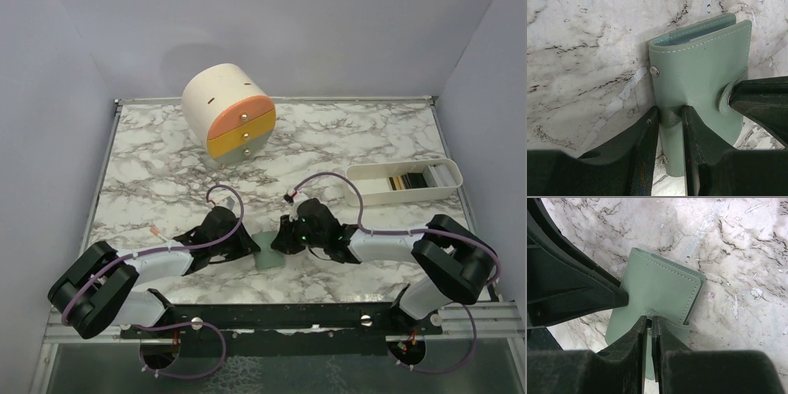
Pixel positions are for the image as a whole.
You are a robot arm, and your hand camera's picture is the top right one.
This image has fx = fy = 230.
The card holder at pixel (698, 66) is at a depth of 0.14 m.
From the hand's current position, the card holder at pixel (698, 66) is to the right.
